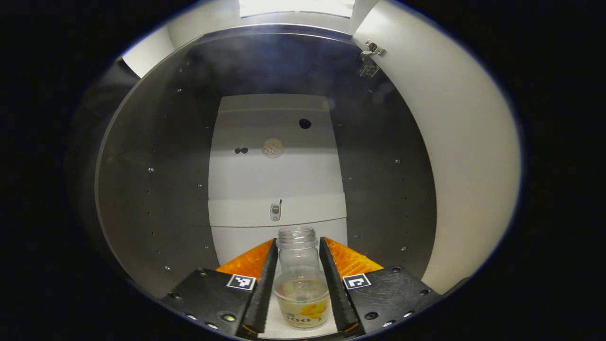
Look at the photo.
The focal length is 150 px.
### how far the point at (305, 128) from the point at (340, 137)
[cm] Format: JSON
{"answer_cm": 10.0}

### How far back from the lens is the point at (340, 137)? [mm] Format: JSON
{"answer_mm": 380}

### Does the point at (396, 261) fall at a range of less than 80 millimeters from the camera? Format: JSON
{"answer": false}

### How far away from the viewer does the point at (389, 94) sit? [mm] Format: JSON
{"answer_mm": 175}

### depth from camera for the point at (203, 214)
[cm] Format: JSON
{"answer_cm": 28.1}

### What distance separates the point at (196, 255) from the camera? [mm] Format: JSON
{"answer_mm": 199}

